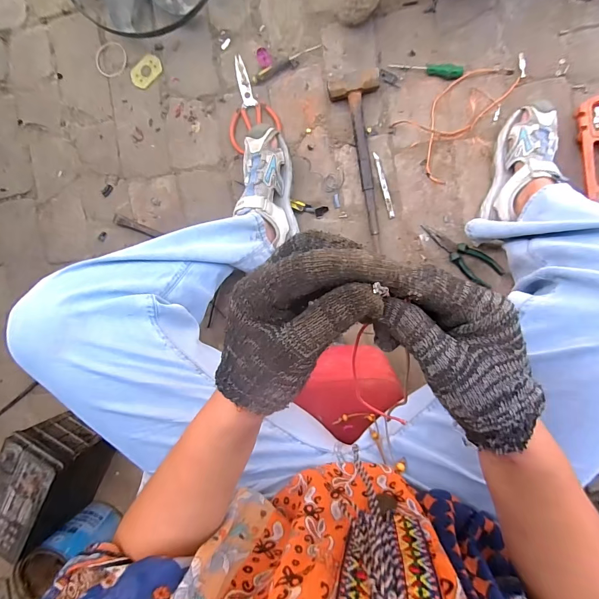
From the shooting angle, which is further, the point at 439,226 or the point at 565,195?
the point at 439,226

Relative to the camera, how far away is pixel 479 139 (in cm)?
67.9

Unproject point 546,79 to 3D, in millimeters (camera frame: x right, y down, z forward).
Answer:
(478, -426, 678)

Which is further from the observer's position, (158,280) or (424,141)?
(424,141)

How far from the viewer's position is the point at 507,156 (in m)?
0.656

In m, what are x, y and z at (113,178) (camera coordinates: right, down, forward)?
(-0.423, -0.273, 0.775)

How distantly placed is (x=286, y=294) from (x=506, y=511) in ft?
0.831

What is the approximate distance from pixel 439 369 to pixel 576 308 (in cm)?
19.8

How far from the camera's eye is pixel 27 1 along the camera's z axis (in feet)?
2.488

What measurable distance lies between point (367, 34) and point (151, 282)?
2.211 feet

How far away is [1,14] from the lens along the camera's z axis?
764 millimetres

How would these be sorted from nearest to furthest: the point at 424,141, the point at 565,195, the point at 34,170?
the point at 565,195
the point at 424,141
the point at 34,170

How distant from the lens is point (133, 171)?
2.523ft

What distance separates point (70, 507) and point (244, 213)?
0.738 m

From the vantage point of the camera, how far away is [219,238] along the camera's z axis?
1.811 feet

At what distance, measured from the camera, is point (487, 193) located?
693 mm

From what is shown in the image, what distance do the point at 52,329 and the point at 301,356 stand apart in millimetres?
285

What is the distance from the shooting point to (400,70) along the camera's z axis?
0.704 metres

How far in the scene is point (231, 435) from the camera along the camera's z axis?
0.754 feet

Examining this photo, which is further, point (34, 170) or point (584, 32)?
point (34, 170)

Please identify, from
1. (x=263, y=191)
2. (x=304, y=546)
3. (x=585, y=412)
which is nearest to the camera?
(x=304, y=546)

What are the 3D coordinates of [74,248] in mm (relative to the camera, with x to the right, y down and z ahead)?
(-528, -118, 797)

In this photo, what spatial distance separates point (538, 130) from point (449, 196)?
0.174m
